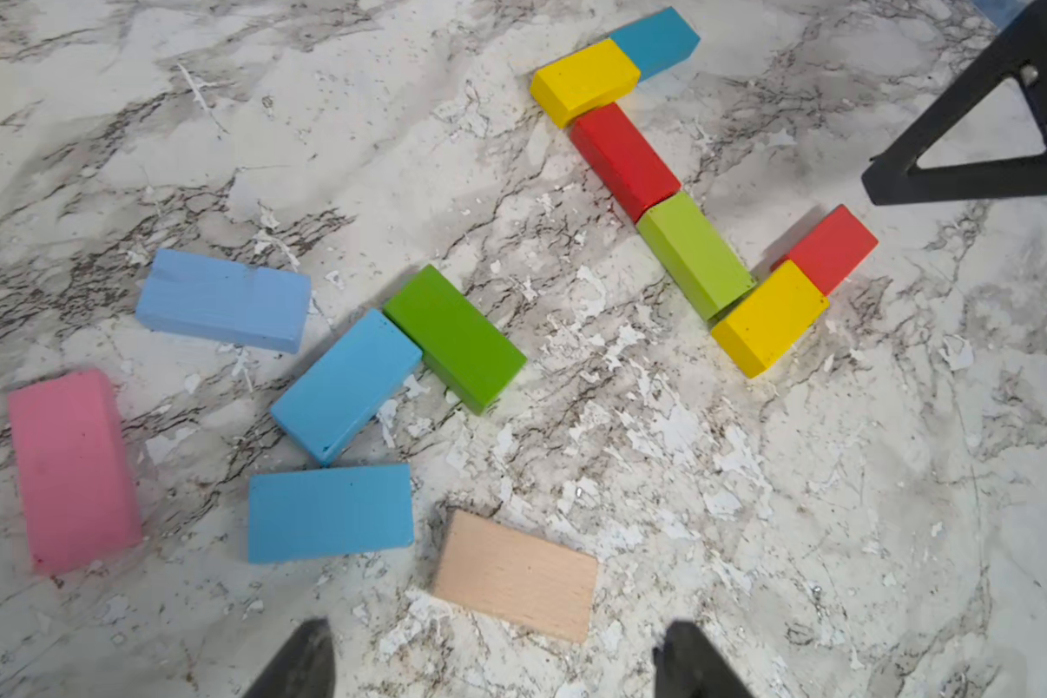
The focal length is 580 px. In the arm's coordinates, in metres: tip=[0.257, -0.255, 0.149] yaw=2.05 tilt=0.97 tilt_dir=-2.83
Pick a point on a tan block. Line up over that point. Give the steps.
Tan block: at (516, 574)
Where the gripper would land: (403, 639)
Offset right in the picture ≈ 0.040 m
Offset up in the picture ≈ 0.020 m
Picture right, in the arm's axes = (cos(yaw), sin(yaw)) = (cos(2.05), sin(2.05)) = (-0.461, 0.887)
Picture up, in the arm's axes = (-sin(yaw), cos(yaw)) = (-0.887, -0.461)
Move = offset right × picture right + offset up × picture up = 0.040 × (-0.461, 0.887) + 0.020 × (-0.887, -0.461) = (-0.036, 0.026) m
Goal = tip + move = (0.257, -0.255) + (-0.036, 0.026) = (0.221, -0.229) m
Distance to move = √((-0.036)² + 0.026²) = 0.044 m
Lined up to begin with (within 0.02 m)? 0.044 ≥ 0.02, so no
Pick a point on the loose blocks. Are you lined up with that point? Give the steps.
Loose blocks: at (347, 386)
Where the gripper would land: (403, 639)
Offset right in the picture ≈ -0.029 m
Offset up in the picture ≈ 0.083 m
Picture right, in the arm's axes = (cos(yaw), sin(yaw)) = (cos(2.05), sin(2.05)) = (-0.461, 0.887)
Picture up, in the arm's axes = (-sin(yaw), cos(yaw)) = (-0.887, -0.461)
Move = offset right × picture right + offset up × picture up = -0.029 × (-0.461, 0.887) + 0.083 × (-0.887, -0.461) = (-0.060, -0.064) m
Goal = tip + move = (0.257, -0.255) + (-0.060, -0.064) = (0.197, -0.319) m
Distance to move = √((-0.060)² + (-0.064)²) = 0.088 m
Lined up (within 0.02 m)? 0.088 ≥ 0.02, so no
